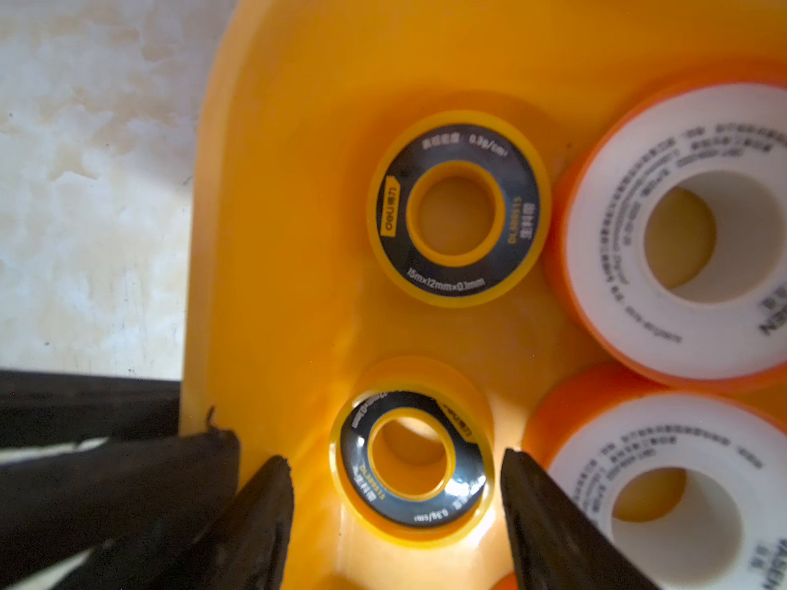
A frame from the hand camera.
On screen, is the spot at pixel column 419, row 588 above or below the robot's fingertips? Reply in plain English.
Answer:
In the 2D image, the spot at pixel column 419, row 588 is below the robot's fingertips.
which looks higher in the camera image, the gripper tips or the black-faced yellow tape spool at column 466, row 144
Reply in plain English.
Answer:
The black-faced yellow tape spool at column 466, row 144 is higher in the camera image.
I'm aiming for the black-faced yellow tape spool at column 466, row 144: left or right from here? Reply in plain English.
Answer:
Right!
